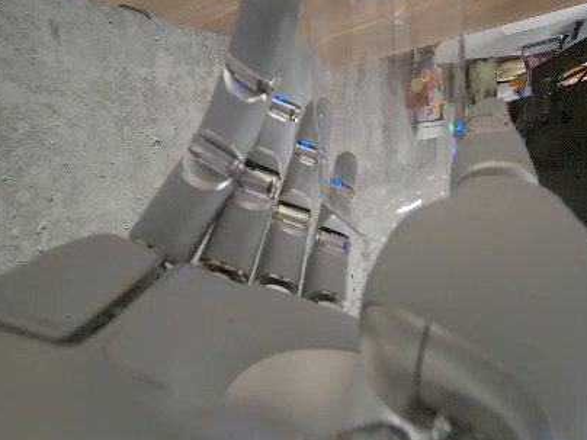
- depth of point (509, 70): 938 mm
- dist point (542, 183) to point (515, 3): 547 mm
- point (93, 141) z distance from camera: 373 mm
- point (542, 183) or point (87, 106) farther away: Point (542, 183)
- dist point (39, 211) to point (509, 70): 1187 mm
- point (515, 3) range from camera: 389 mm
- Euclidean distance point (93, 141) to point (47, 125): 39 mm
